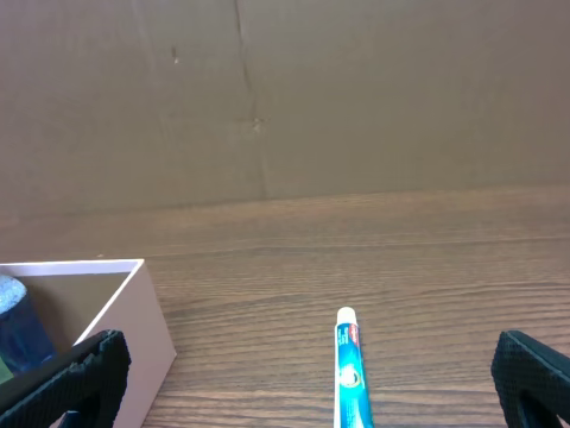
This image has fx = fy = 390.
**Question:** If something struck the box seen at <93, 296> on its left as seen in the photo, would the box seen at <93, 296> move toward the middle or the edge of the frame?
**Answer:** the middle

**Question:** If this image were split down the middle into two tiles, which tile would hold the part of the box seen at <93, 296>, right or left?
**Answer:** left

